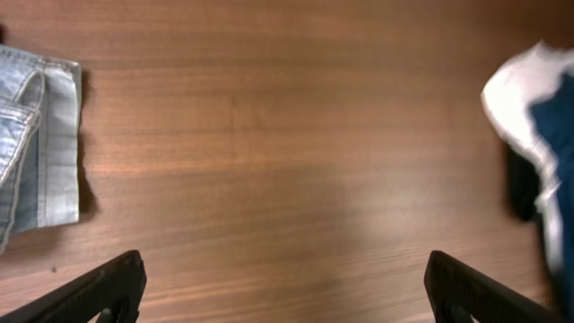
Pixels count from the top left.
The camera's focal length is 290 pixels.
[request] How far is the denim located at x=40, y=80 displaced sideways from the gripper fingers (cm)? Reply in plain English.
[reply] I need to move sideways to line up with the denim located at x=40, y=80, and the move is 25.8 cm left.
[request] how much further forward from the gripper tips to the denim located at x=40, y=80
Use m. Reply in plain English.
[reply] In the pointing direction, the distance still to close between the jaws and the denim located at x=40, y=80 is 0.237 m.
